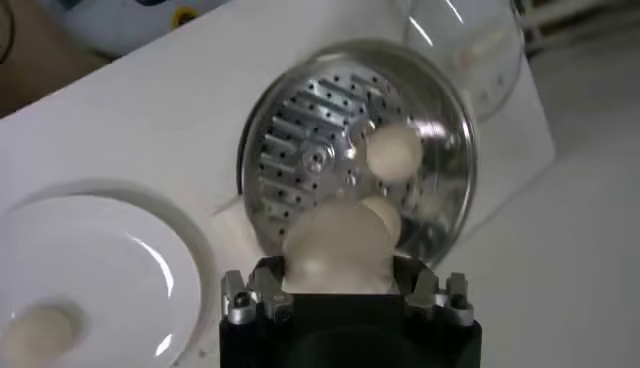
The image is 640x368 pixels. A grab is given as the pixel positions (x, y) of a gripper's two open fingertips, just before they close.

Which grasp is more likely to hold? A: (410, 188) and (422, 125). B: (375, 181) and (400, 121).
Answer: B

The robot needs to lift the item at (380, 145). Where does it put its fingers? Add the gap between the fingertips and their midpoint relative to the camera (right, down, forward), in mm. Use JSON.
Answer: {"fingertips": [[388, 186], [394, 118]], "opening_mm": 90, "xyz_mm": [91, -44, 438]}

